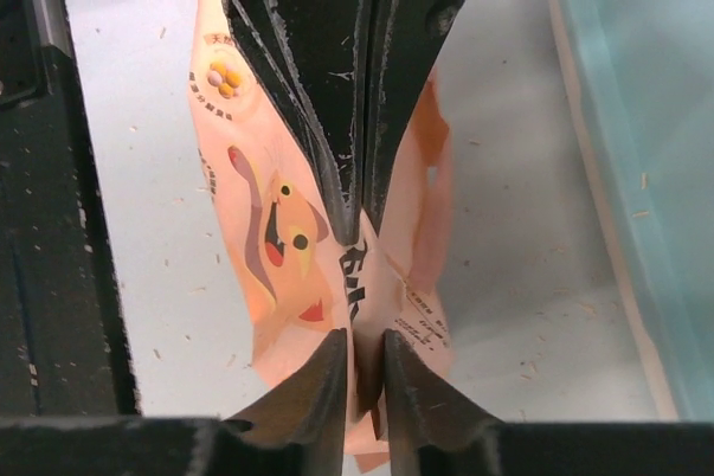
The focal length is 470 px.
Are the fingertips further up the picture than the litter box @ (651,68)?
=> No.
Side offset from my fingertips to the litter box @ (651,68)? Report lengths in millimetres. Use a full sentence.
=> The left/right displacement of the litter box @ (651,68) relative to the tool tip is 123 millimetres right.
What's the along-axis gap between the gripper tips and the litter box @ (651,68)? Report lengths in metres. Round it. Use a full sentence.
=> Along where the gripper points, the separation between its tips and the litter box @ (651,68) is 0.12 metres.
